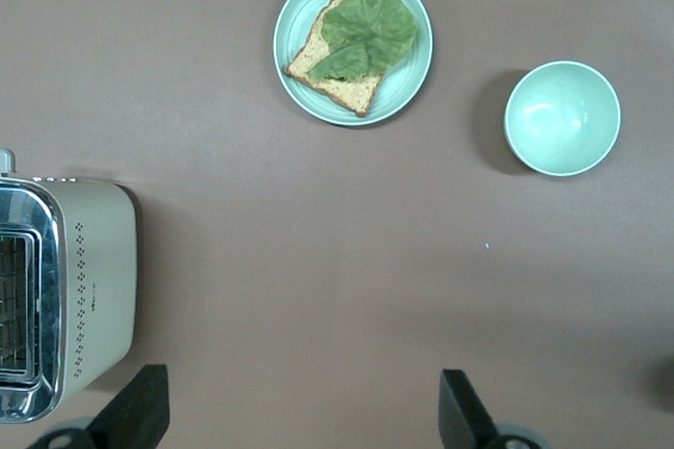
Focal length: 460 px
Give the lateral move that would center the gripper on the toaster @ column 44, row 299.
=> Probably 27.7 cm left.
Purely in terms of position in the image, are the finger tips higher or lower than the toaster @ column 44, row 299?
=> The finger tips are lower in the image.
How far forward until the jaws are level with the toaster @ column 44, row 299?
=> I'd say 28.7 cm.
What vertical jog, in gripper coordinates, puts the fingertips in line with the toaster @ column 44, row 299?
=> The gripper should go 4.3 cm down.
